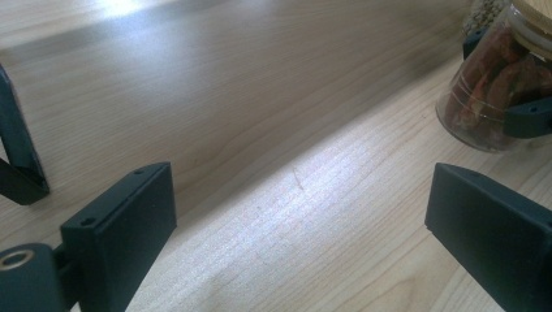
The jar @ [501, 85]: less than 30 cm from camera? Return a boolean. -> True
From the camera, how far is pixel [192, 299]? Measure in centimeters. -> Looks like 12.9 cm.
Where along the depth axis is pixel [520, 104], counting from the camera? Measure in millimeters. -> 157 mm, roughly.
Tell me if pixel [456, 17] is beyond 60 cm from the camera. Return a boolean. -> False
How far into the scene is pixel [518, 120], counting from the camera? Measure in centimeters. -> The depth is 15.2 cm.
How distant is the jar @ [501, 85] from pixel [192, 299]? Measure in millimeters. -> About 201 mm, straight-line.
